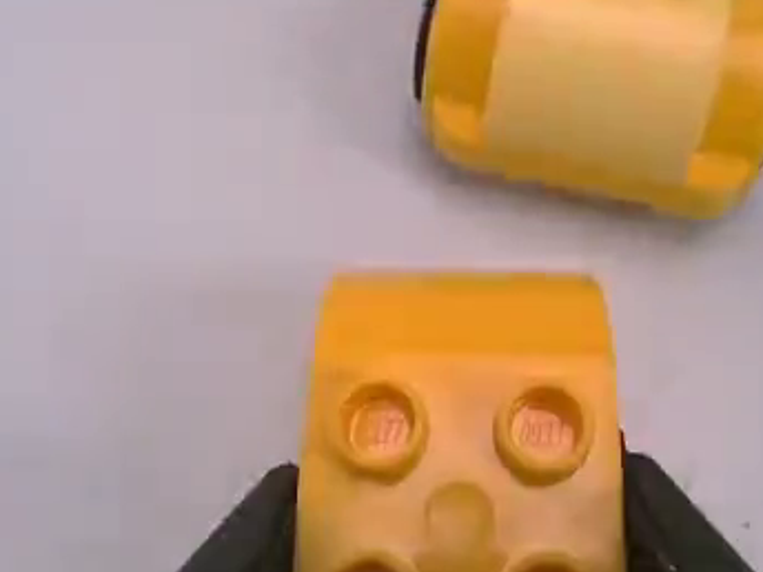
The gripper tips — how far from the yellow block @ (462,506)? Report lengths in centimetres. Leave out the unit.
1.0
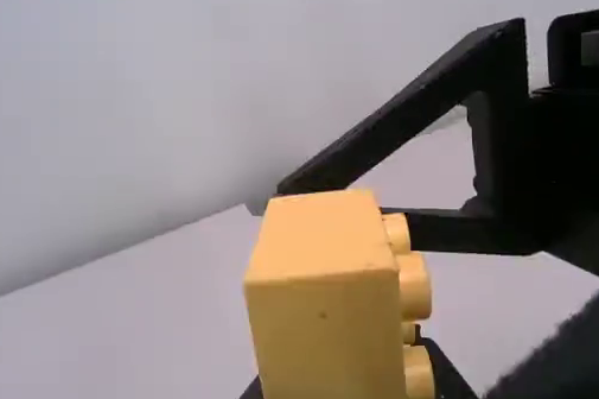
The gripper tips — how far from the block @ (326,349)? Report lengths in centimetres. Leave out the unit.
3.9
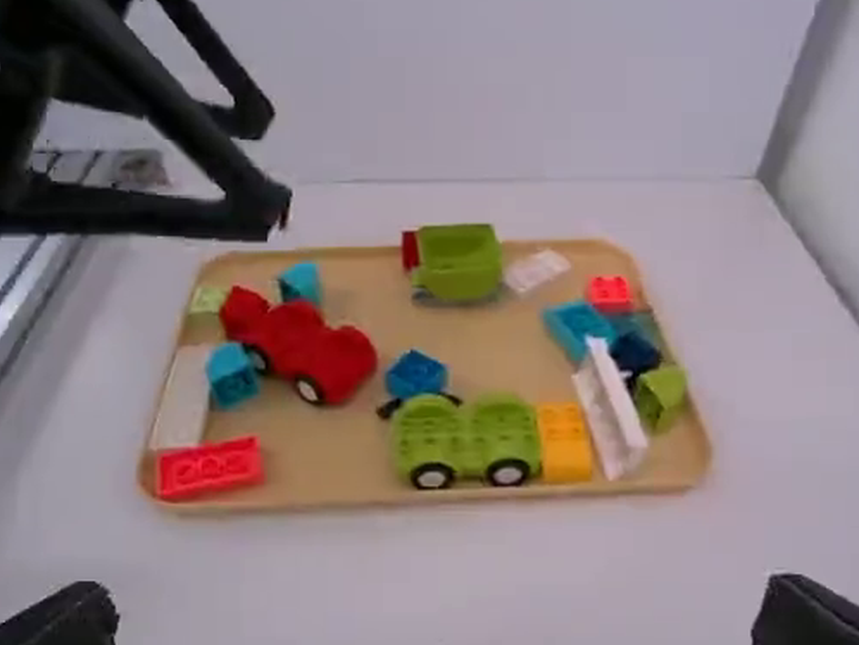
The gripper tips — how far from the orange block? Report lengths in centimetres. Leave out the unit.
35.8
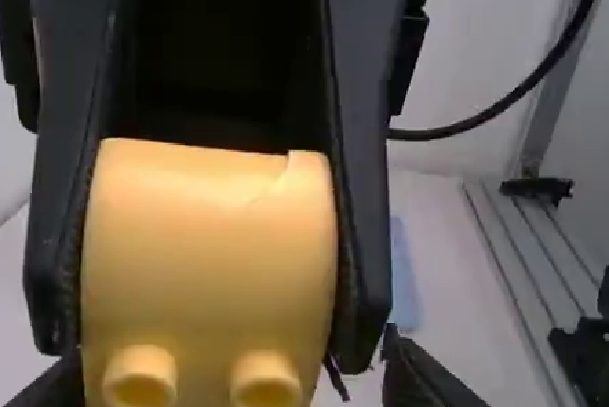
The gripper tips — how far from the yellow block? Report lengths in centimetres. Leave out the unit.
3.7
